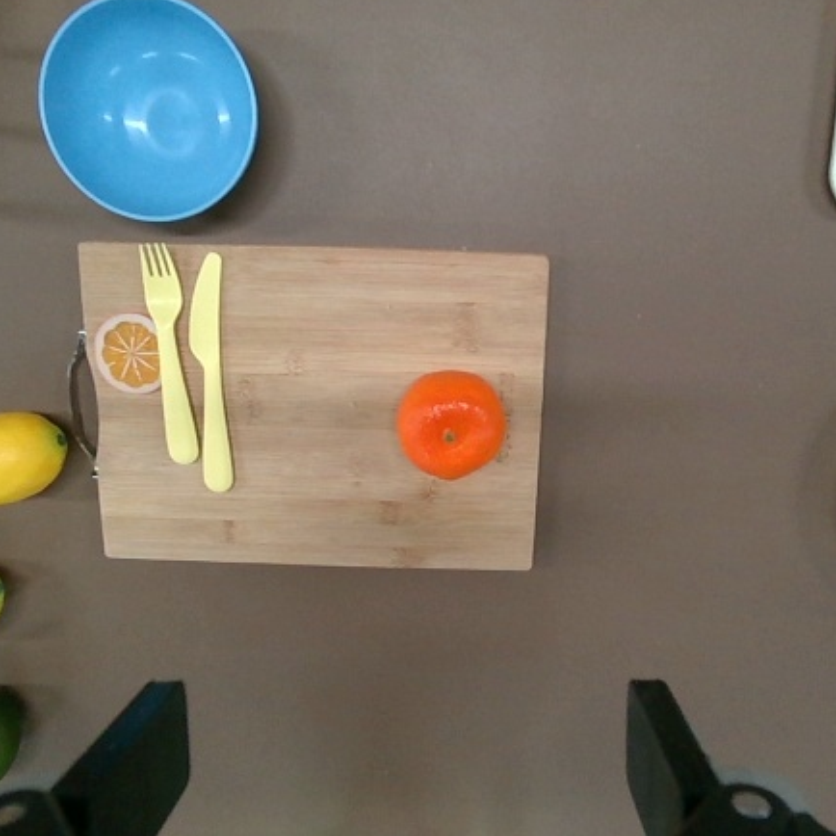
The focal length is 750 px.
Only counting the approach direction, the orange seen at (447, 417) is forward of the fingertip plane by 32.6 cm.
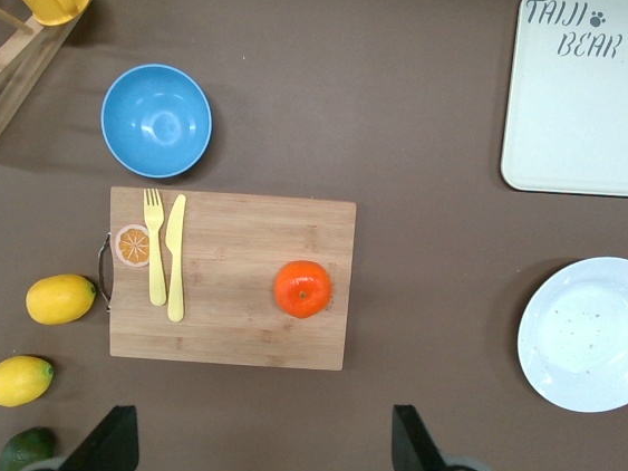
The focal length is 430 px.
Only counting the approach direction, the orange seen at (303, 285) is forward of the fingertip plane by 37.1 cm.
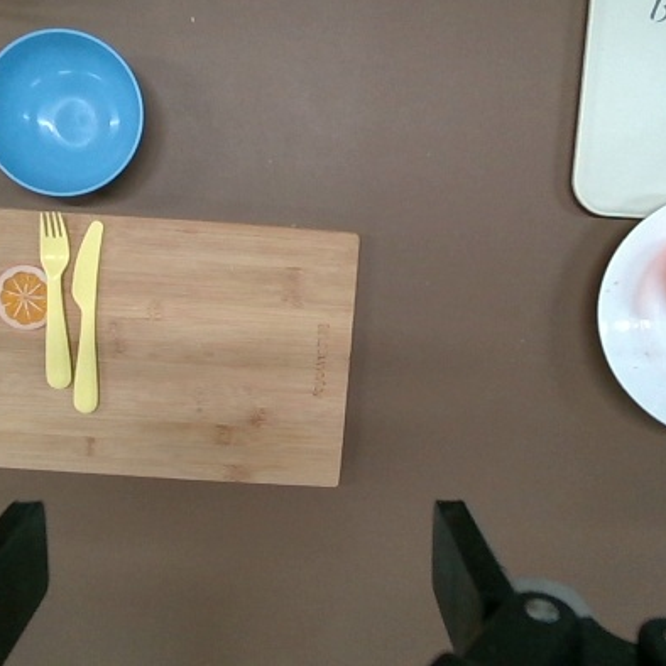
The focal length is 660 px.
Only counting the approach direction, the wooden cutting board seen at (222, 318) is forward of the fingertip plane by 42.5 cm.
